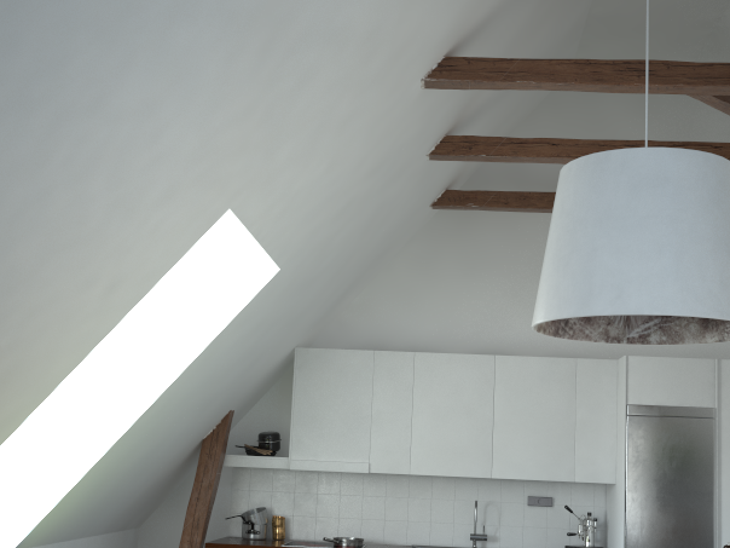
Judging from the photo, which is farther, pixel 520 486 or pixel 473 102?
pixel 520 486

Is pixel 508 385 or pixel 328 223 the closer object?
pixel 328 223

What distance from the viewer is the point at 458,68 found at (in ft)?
18.3

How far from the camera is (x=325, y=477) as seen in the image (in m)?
8.31

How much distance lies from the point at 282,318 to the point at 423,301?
179 cm

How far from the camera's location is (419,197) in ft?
25.3

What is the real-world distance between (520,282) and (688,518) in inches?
87.9

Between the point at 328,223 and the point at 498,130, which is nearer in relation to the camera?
the point at 328,223

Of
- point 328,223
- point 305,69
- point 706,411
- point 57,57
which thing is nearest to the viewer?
point 57,57

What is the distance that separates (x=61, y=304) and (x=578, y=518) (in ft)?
16.5

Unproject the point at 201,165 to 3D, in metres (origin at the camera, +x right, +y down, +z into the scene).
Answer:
(-0.62, -0.41, 4.10)

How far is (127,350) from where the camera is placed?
6088 mm

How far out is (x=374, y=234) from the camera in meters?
7.38

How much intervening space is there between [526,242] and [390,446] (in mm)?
1993

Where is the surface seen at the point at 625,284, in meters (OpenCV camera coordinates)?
(0.74, 0.03, 3.02)

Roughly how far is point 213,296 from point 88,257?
222 cm

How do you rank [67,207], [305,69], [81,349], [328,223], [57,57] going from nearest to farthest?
1. [57,57]
2. [67,207]
3. [305,69]
4. [81,349]
5. [328,223]

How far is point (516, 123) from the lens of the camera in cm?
859

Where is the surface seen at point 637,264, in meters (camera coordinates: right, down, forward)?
(0.77, -0.03, 3.03)

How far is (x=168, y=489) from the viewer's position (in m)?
8.17

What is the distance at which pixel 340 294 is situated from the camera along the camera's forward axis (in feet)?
26.1

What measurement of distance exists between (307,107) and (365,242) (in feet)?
9.37

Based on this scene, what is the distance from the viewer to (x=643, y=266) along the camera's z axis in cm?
302
